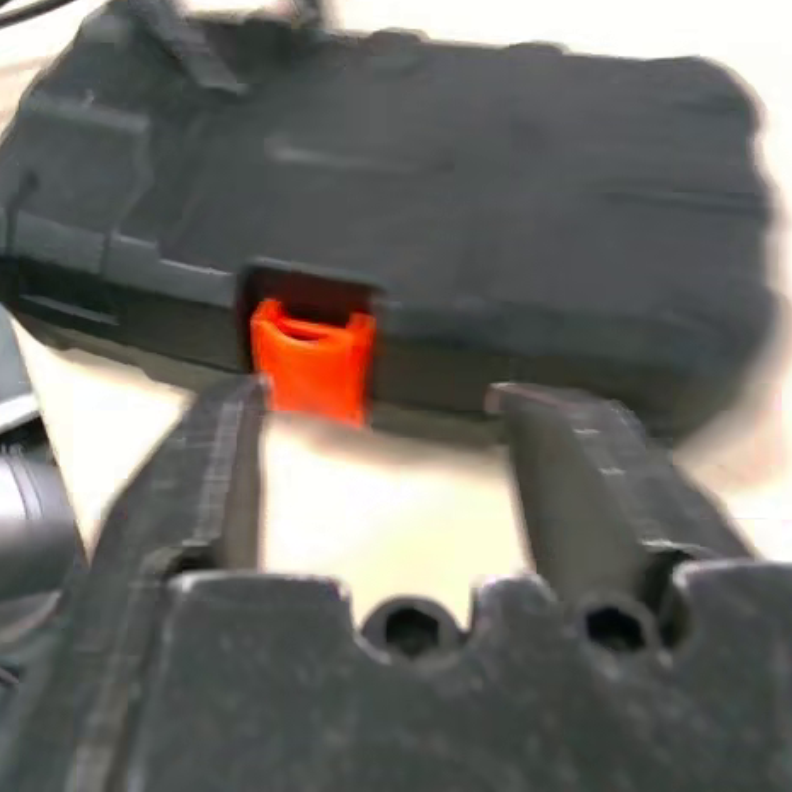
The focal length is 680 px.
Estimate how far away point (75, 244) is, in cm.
18.1
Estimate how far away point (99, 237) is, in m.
0.180
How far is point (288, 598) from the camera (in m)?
0.060
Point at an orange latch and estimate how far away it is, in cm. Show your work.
Pixel: (314, 365)
Edges: (254, 352), (367, 370)
Apparent span = sqrt((367 - 254)**2 + (370 - 352)**2) = 114 px
Real span ~ 2.9 cm
Distance from the camera = focal length * real span / apparent span = 680 * 2.9 / 114 = 17.3 cm
